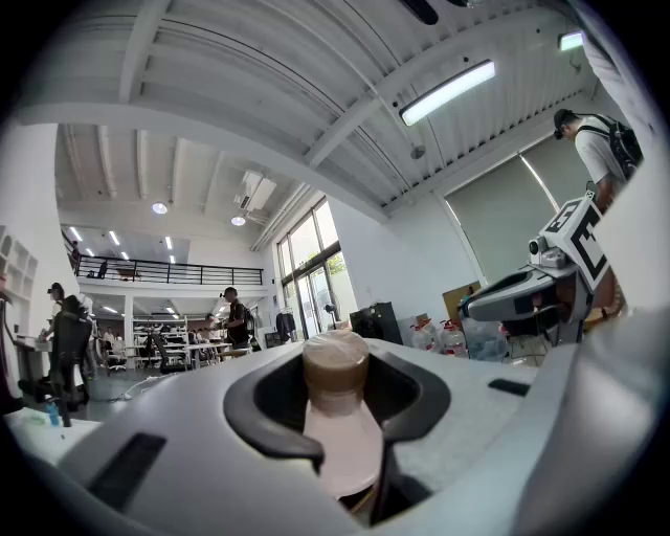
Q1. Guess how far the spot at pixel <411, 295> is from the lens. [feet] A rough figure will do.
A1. 9 ft.

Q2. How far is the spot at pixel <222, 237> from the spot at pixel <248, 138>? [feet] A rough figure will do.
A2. 22 ft.

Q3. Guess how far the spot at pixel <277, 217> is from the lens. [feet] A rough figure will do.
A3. 19 ft.

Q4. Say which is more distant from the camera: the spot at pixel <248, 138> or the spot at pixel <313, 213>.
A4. The spot at pixel <313, 213>.

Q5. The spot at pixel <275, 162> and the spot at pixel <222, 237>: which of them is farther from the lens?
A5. The spot at pixel <222, 237>.

